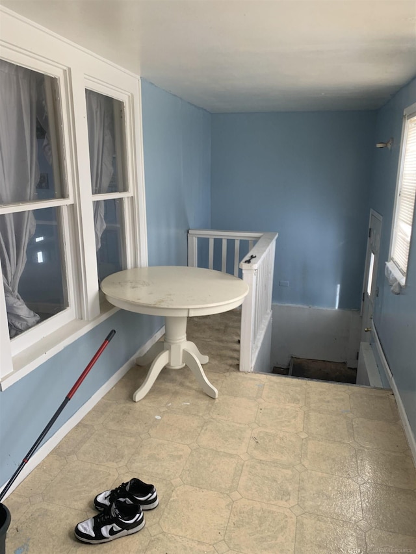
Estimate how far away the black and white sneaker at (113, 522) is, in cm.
170.3
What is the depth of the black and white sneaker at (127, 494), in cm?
184.4
